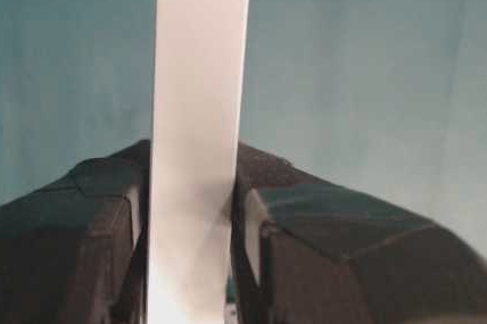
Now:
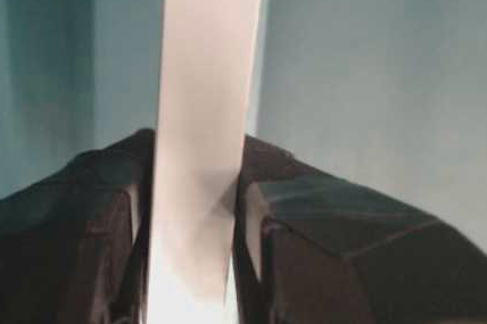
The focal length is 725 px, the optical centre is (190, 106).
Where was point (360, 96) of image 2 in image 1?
[298, 47]
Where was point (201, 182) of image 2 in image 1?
moved
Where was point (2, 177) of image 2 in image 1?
[78, 103]
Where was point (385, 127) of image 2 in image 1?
[314, 67]
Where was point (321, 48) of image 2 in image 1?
[273, 17]
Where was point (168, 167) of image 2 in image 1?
moved
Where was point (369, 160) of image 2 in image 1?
[306, 88]
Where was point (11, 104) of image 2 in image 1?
[85, 55]
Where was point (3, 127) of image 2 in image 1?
[80, 70]
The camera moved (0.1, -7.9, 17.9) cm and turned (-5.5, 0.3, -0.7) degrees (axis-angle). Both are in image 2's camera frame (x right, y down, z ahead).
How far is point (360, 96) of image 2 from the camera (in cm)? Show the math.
Match in image 1: (298, 47)
Lens distortion: small
Without the rotation = (298, 47) rotated by (5.5, -0.3, 0.7) degrees = (297, -22)
Parallax in y = -22 - 96 = -118 px
Pixels from centre = -22 - 106 = -128 px
Depth = (focal length * move down - pixels from centre * move ahead) / parallax = (725 * (-7.9) - (-128) * 17.9) / (-118) = (-5727.5 - (-2291.2)) / (-118) = -3436.3 / (-118) = 29.1 cm
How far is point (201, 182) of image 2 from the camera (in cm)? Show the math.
Match in image 1: it moved, so can't triangulate
Depth by eye ~ 12.4 cm
